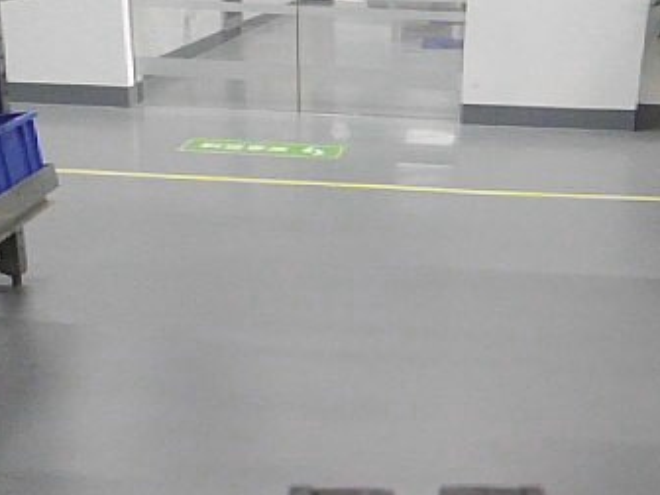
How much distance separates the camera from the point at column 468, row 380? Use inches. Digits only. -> 89.6
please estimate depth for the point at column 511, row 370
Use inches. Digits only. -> 91.3
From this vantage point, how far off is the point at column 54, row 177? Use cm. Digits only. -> 271.0
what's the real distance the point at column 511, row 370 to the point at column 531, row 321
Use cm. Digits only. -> 32.2
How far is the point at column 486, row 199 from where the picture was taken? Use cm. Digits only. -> 381.2
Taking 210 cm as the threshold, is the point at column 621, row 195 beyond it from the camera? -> yes
